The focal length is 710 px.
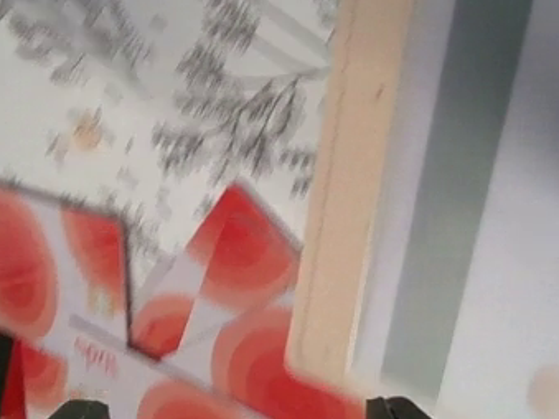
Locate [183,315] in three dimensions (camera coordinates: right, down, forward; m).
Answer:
(-0.027, 0.029, 0.195)

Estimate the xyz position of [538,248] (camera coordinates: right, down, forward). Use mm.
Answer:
(45, 7, 126)

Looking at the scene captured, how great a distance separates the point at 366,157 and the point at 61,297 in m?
0.129

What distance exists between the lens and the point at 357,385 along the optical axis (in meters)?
0.157

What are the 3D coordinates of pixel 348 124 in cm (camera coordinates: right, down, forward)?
(1.3, -1.7, 14.2)

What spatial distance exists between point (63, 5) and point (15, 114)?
0.148 ft

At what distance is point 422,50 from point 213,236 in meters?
0.076

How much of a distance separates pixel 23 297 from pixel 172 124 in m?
0.100

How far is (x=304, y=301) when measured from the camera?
0.159 metres

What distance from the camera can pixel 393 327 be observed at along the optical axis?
0.482ft

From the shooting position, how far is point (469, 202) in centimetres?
13.1

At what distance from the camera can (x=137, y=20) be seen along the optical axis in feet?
0.584

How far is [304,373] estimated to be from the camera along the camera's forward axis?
16.5 centimetres

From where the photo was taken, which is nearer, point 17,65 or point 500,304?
point 500,304

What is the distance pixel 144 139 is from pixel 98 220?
0.034 metres

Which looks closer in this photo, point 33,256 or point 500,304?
point 500,304

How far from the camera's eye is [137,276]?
20.3 cm

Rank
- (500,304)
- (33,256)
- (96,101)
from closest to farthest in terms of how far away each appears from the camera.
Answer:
(500,304), (96,101), (33,256)

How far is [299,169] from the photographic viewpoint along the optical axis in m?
0.160

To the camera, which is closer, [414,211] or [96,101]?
[414,211]

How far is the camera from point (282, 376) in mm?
178

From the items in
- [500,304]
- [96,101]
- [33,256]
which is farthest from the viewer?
[33,256]
